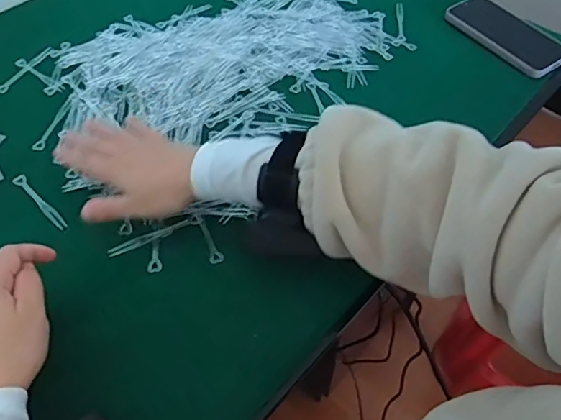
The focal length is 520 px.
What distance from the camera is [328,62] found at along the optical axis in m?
0.628

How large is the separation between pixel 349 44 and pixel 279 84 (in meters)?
0.115

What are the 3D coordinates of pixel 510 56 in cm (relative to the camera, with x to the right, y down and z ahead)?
(28.4, -18.9, 62.4)

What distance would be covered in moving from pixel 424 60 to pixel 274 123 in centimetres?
22.2

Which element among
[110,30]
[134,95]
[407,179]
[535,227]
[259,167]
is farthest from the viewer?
[110,30]

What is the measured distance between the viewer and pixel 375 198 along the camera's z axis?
1.238 ft

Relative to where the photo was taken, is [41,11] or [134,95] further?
[41,11]

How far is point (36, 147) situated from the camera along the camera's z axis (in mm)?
550

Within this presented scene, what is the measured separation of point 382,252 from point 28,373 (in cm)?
26.2

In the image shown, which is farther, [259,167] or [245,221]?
[245,221]

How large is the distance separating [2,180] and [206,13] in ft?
1.082

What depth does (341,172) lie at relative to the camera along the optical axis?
0.386 m

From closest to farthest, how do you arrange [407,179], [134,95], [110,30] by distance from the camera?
[407,179], [134,95], [110,30]

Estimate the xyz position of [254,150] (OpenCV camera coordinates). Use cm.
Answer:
(-2.2, -5.0, 43.8)

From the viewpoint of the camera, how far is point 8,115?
57.6cm

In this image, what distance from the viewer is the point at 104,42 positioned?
0.640m

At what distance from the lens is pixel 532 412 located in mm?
292

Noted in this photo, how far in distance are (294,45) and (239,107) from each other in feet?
0.391

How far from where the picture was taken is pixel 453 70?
25.34 inches

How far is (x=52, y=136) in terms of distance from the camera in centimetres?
55.8

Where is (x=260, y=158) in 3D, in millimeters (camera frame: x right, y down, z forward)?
(-16, -42, 426)

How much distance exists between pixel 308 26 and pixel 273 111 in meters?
0.151

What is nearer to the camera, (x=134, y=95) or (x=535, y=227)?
(x=535, y=227)
